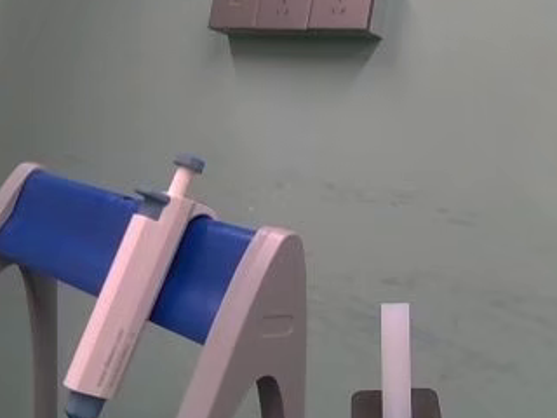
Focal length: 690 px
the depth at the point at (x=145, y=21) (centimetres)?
109.0 cm
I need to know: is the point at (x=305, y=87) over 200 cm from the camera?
no
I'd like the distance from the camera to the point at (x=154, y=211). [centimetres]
40.5 cm
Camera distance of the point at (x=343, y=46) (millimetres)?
843 mm
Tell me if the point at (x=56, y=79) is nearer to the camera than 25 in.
no
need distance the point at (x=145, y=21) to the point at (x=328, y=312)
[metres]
0.563 m
